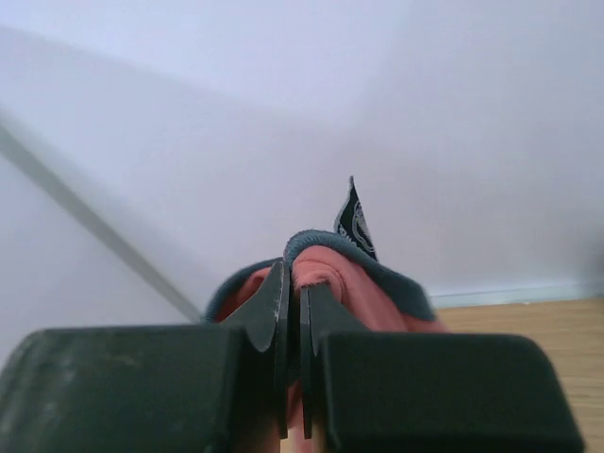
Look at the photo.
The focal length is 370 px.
Query: Roughly how far is pixel <207, 16> from pixel <345, 136> in the actual scene, in mm?
Result: I'd say 240 millimetres.
Query: Camera-wise, pixel <446, 292> or pixel <207, 16>, which is closer?
Result: It looks like pixel <207, 16> is nearer.
Query: From this vantage point, how far off is pixel <15, 276>, in mm?
Result: 702 millimetres, roughly.
Query: Is pixel <470, 226> further back in the scene than pixel <554, 183>? Return a boolean.
Result: true
Query: Pixel <183, 218> is how far from pixel <554, 183>, in mm?
Result: Around 654 millimetres, point to point.
Query: In terms of distance to the camera, which is greater: pixel <183, 218> or pixel <345, 136>?
Result: Pixel <183, 218> is deeper.
Query: What's the as-the-crow-flies distance from pixel <446, 292> to pixel <15, 276>, in mm?
Result: Looks like 831 millimetres.
